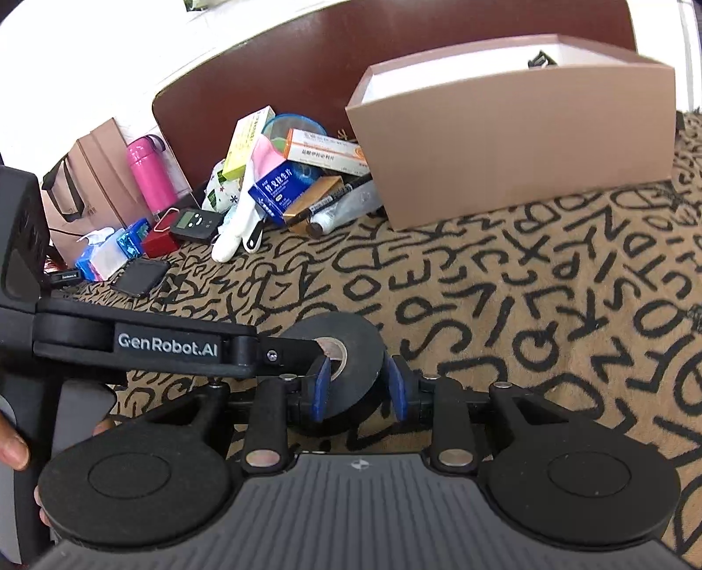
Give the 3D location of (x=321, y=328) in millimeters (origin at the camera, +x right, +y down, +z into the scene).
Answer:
(-19, 22, 165)

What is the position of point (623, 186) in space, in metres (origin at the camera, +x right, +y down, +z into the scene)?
(0.243, -0.091, 0.220)

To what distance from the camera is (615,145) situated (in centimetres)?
19.5

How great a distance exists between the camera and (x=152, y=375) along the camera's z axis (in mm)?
239

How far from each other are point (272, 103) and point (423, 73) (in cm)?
23.7

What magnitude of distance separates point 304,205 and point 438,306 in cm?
19.2

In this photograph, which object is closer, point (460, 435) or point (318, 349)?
point (460, 435)

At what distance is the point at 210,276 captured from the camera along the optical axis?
331mm

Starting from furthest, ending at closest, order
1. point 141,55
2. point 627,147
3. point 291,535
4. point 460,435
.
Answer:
point 141,55
point 627,147
point 460,435
point 291,535

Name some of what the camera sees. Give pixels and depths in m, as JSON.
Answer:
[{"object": "brown box", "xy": [518, 132], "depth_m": 0.207}, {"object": "black tape roll", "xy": [351, 351], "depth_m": 0.148}, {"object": "tabletop", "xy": [549, 307], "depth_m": 0.171}, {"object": "scale", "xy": [193, 224], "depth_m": 0.412}, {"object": "bottle", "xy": [149, 173], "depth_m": 0.505}]

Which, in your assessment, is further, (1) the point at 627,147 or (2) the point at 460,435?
(1) the point at 627,147

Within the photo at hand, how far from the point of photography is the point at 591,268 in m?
0.18

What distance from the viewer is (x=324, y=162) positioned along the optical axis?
1.183 ft

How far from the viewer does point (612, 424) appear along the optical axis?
0.11 m

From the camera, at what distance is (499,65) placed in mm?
363

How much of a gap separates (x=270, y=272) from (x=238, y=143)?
26.6 cm

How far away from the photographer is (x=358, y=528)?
4.0 cm

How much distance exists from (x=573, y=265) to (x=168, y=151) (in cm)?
65.9
